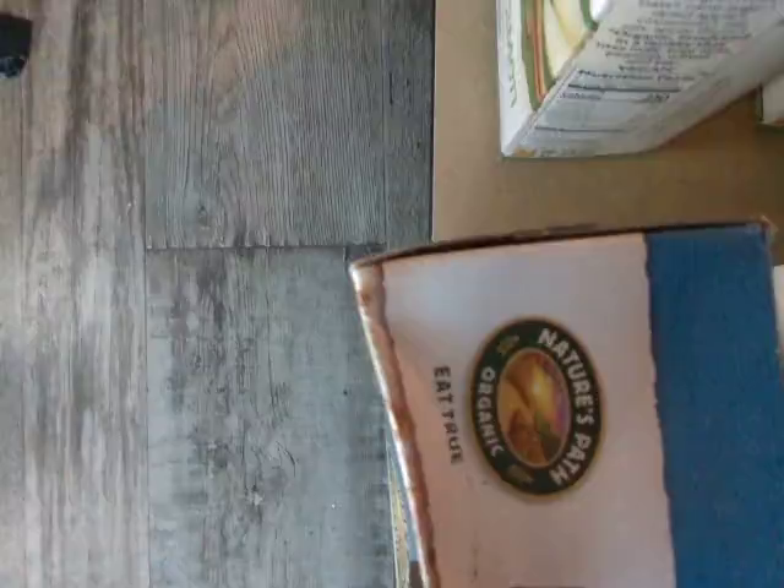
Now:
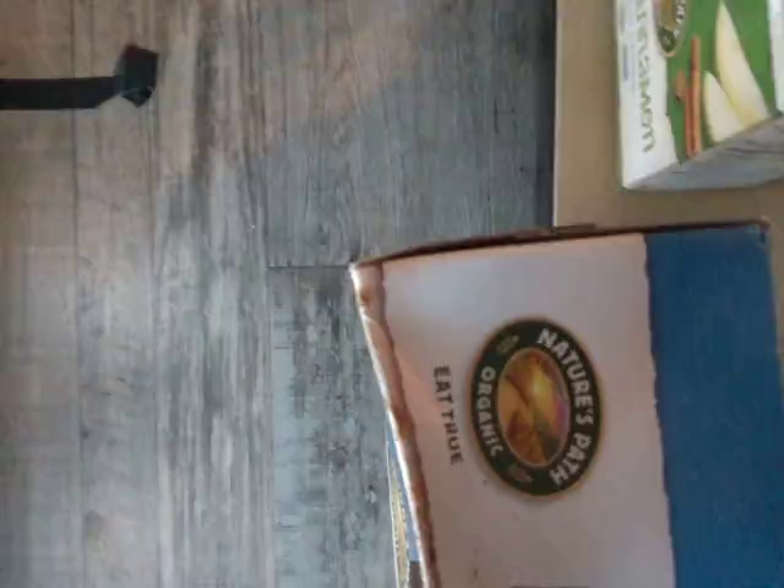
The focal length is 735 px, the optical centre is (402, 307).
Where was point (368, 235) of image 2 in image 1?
[254, 215]
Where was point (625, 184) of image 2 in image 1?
[503, 150]
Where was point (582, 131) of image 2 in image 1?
[461, 94]
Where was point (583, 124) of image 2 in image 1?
[462, 86]
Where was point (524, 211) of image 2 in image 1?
[422, 190]
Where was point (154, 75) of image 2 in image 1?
[29, 44]
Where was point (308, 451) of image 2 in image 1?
[186, 449]
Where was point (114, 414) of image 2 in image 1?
out of view
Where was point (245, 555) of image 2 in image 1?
[118, 563]
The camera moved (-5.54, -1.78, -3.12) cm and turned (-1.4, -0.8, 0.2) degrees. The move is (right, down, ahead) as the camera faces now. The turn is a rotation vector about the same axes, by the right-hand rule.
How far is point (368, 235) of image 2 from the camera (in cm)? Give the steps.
Match in image 1: (254, 215)
Lens distortion: small
Corrected for the turn = (254, 215) rotated by (1.4, 0.8, -0.2) degrees = (264, 197)
Shift in x = 264 − 368 = -104 px
Pixels from centre = 264 − 402 = -138 px
Depth = (focal length × move right − pixels from centre × move ahead) ÷ shift = (735 × (-5.54) − (-138) × (-3.12)) ÷ (-104) = (-4071.9 − 430.56) ÷ (-104) = -4502.46 ÷ (-104) = 43.3 cm
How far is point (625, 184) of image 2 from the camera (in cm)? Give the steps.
Match in image 1: (503, 150)
Lens distortion: small
Corrected for the turn = (503, 150) rotated by (1.4, 0.8, -0.2) degrees = (513, 130)
Shift in x = 513 − 625 = -112 px
Pixels from centre = 513 − 402 = 111 px
Depth = (focal length × move right − pixels from centre × move ahead) ÷ shift = (735 × (-5.54) − 111 × (-3.12)) ÷ (-112) = (-4071.9 − (-346.32)) ÷ (-112) = -3725.58 ÷ (-112) = 33.3 cm
